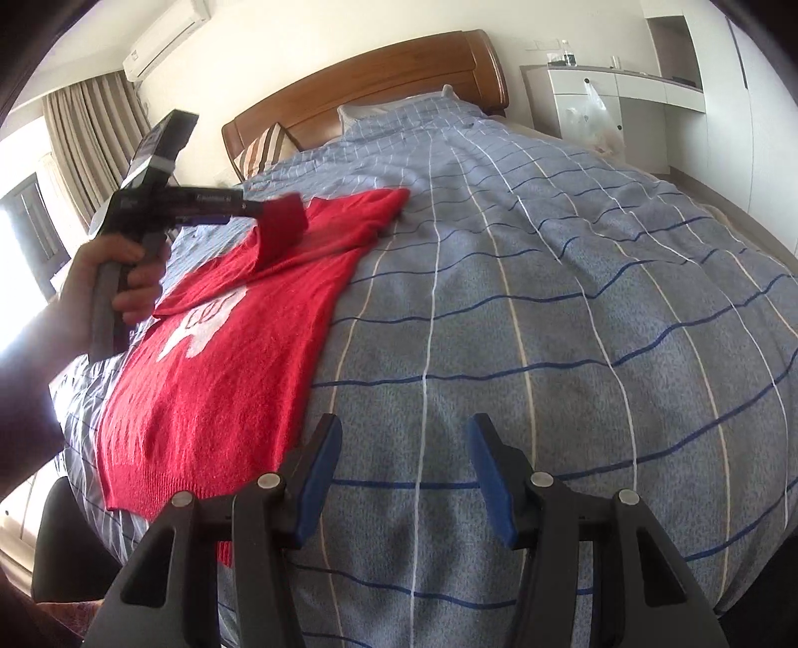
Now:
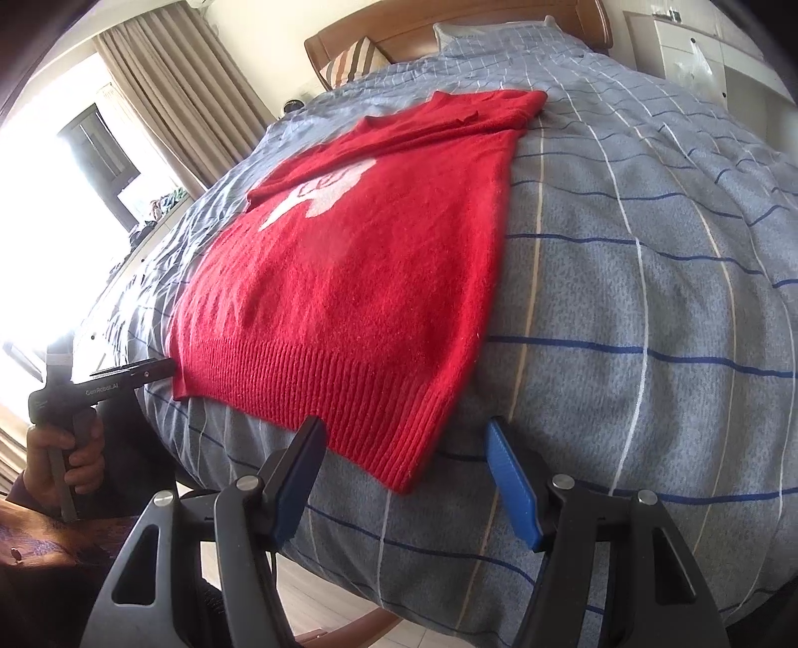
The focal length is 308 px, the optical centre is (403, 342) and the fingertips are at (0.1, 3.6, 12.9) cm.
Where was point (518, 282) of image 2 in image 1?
[315, 430]
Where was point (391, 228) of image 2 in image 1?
[237, 378]
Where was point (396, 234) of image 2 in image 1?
[239, 385]
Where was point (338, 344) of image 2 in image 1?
[203, 481]
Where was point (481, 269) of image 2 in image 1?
[284, 424]
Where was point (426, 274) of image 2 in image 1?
[252, 427]
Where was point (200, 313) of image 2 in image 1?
[117, 438]
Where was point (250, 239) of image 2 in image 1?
[150, 369]
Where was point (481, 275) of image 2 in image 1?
[283, 430]
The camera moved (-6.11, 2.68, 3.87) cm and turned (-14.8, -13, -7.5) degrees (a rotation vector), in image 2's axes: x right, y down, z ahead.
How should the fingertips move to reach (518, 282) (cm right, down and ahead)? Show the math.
In image 1: (315, 430)
Lens distortion: too large to triangulate
Depth by eye: about 12.3 cm
Right of the camera: about 4.9 cm
Down from the camera: about -2.6 cm
Offset = (right, down, depth) - fingertips = (4.9, -2.6, 12.3) - (0.1, 3.6, 12.9) = (4.8, -6.2, -0.6) cm
Between the fingers? no
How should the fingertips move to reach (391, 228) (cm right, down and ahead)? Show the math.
In image 1: (237, 378)
Lens distortion: too large to triangulate
Depth by eye: about 16.9 cm
Right of the camera: about -0.7 cm
Down from the camera: about -6.6 cm
Offset = (right, down, depth) - fingertips = (-0.7, -6.6, 16.9) - (0.1, 3.6, 12.9) = (-0.8, -10.2, 4.0) cm
Between the fingers? no
